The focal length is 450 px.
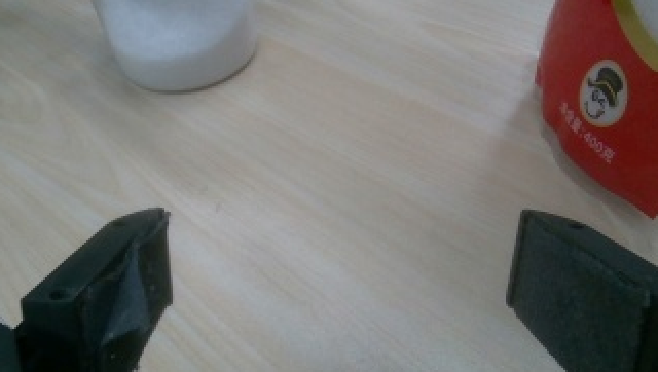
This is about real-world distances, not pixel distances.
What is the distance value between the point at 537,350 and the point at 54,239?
183 mm

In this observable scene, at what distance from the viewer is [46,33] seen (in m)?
0.280

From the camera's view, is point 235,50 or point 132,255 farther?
point 235,50

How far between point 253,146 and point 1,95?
0.515 ft

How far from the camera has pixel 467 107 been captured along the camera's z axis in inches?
8.59

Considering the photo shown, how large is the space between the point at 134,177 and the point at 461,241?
0.141 m

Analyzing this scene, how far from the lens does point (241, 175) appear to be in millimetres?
195

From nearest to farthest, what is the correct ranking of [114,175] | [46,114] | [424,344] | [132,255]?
[132,255] → [424,344] → [114,175] → [46,114]

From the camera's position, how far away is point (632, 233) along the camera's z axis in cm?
17.0

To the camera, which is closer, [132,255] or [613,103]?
[132,255]

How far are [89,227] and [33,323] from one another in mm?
131

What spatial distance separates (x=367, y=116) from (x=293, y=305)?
0.336 feet

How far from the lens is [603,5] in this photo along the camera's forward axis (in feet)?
0.551

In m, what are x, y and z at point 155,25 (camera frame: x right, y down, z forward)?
(-0.081, -0.074, 0.204)

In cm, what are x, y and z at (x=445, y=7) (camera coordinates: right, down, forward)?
(7.0, -10.9, 28.0)

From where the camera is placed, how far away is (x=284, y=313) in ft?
0.499

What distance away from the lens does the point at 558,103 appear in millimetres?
192

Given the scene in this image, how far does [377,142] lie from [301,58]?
78 mm

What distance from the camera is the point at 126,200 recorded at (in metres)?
0.187

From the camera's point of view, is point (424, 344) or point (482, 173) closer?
point (424, 344)

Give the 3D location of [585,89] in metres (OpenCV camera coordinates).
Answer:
(0.095, -0.036, 0.174)

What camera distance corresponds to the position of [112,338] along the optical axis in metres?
0.069

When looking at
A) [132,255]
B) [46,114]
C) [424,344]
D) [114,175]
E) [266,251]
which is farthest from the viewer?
[46,114]
